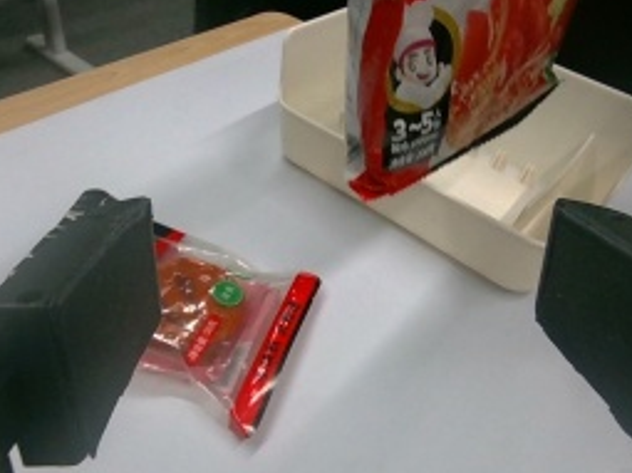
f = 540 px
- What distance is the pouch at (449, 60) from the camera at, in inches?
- 8.3 inches.
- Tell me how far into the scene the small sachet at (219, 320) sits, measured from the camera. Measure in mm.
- 273 millimetres.
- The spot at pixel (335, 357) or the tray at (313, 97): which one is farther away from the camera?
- The tray at (313, 97).
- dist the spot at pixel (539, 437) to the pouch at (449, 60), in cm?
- 19.2 centimetres.
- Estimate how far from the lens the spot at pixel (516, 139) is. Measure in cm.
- 41.8 centimetres.
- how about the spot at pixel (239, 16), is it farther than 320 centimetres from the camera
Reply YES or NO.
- NO.
